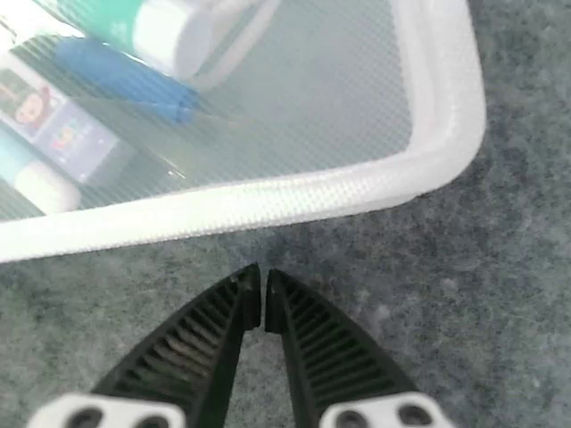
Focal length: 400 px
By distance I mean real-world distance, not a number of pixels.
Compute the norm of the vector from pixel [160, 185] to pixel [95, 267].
3.5 cm
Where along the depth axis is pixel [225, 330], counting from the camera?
10.2 cm
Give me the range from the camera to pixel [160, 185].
14.2 cm
